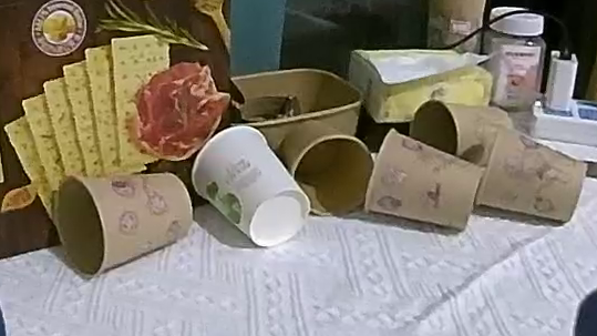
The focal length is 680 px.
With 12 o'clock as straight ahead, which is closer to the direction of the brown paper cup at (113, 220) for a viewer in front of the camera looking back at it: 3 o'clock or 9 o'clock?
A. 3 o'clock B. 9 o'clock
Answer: A.
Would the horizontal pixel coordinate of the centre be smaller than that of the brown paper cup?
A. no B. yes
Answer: A.
